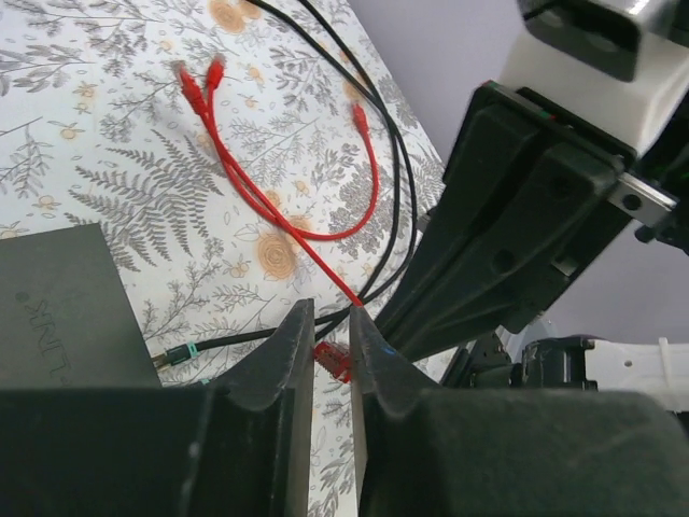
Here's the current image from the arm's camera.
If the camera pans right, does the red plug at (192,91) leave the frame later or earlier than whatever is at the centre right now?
Earlier
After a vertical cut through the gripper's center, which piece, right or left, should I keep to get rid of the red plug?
Right
